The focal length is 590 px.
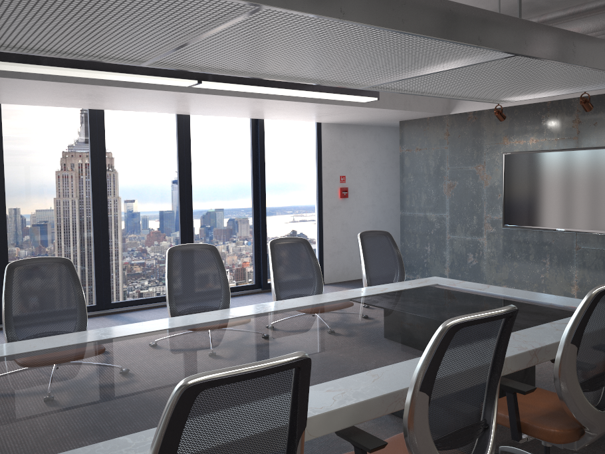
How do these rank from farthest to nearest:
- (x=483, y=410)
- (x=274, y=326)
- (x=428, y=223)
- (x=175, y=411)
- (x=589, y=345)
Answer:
(x=428, y=223) > (x=274, y=326) > (x=589, y=345) > (x=483, y=410) > (x=175, y=411)

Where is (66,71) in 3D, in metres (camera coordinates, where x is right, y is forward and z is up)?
(-1.71, 4.30, 1.13)

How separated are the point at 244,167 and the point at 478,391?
663 centimetres

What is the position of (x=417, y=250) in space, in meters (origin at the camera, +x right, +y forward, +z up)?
(1.73, 8.86, -0.35)

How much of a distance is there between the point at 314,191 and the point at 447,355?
7.21m

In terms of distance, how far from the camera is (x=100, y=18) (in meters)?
2.47

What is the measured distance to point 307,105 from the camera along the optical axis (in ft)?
23.1

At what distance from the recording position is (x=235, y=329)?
354cm

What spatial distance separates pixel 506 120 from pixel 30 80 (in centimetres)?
547

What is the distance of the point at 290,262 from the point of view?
4771 mm

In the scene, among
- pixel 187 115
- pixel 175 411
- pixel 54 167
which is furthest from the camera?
pixel 187 115

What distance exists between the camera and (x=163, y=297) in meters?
7.96

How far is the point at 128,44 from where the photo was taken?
2.93 meters

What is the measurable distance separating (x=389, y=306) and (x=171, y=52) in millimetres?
2207

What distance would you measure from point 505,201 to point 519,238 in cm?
50

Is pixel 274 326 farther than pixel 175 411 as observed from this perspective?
Yes

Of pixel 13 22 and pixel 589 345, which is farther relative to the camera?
pixel 589 345

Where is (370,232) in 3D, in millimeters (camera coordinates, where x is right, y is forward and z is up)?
(627, 5413, -55)

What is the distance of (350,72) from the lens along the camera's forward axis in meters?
3.74

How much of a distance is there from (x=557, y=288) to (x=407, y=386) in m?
5.22

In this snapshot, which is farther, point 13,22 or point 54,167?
point 54,167

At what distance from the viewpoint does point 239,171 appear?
336 inches

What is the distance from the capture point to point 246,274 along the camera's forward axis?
343 inches
